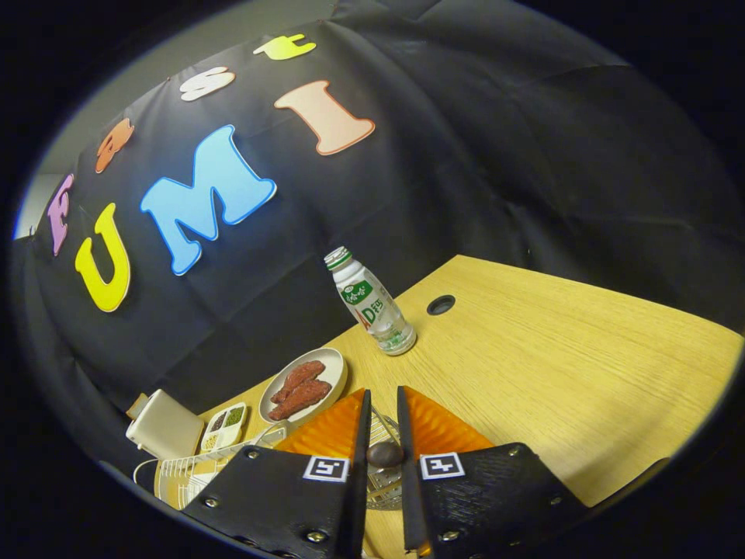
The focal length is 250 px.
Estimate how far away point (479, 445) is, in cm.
7.9
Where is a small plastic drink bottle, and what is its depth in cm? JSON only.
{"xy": [371, 303], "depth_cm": 32.5}
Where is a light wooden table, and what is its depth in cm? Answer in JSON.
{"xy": [563, 373], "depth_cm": 18.6}
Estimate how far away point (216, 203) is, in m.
0.46
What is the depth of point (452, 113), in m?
0.49
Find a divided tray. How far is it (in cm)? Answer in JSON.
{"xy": [224, 427], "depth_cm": 37.5}
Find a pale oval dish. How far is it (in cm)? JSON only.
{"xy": [332, 366], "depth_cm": 43.0}
